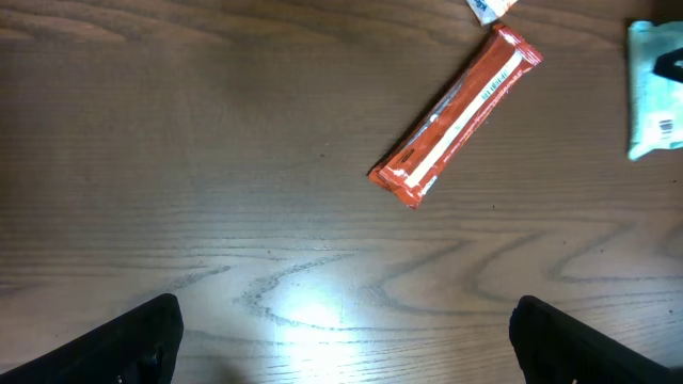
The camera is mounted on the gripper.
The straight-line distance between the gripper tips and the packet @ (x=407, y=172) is 21.4cm.
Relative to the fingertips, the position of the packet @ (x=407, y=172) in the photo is higher.
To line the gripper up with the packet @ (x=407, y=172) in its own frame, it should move 5.4cm to the right and 4.2cm down.
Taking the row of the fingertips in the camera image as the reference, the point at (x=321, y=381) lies below it.
